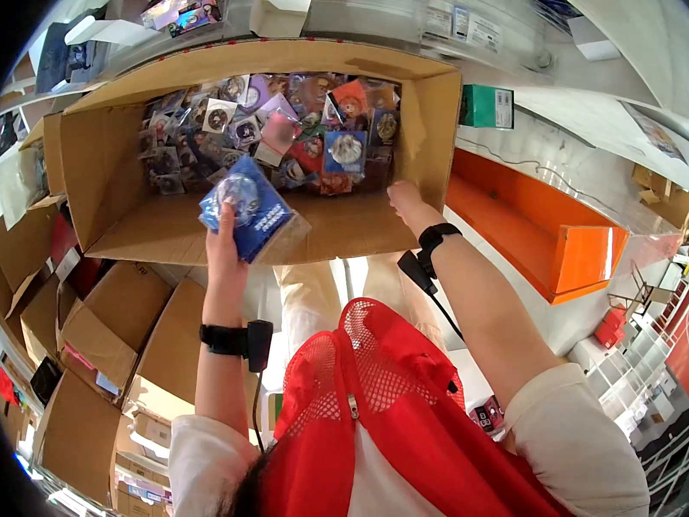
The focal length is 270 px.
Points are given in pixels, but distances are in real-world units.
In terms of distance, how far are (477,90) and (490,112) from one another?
0.188 feet

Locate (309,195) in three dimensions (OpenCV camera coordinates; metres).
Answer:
(-0.102, -0.179, 0.733)

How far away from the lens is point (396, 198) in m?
0.424

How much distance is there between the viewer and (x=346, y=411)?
255 mm

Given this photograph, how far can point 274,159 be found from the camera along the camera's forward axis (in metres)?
0.638

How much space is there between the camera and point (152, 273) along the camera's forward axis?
1.023m

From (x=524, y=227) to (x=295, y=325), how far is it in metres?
0.649

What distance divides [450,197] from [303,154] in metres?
0.429

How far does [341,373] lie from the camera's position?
32.6 centimetres

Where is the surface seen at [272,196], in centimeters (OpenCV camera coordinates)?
(-9.0, -7.5, 31.2)

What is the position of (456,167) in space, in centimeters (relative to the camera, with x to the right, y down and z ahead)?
(33.8, -28.1, 72.6)

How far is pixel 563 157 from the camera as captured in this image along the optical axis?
957 mm

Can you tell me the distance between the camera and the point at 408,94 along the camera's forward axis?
1.884 feet

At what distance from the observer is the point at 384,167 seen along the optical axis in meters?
0.704

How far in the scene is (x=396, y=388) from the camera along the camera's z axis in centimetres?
25.7

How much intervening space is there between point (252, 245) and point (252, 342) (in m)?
0.125

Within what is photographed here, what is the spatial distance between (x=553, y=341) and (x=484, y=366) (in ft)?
8.514

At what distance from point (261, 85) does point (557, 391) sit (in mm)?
772
